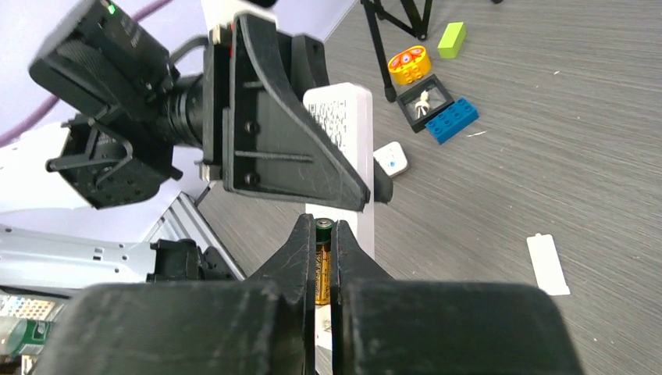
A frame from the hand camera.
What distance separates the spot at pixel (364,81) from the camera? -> 24.4in
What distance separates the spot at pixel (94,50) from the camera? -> 8.0in
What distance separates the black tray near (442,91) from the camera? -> 19.7in
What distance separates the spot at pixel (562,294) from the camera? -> 13.0in
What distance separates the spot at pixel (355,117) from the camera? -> 6.8in
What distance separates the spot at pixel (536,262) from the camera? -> 13.9in
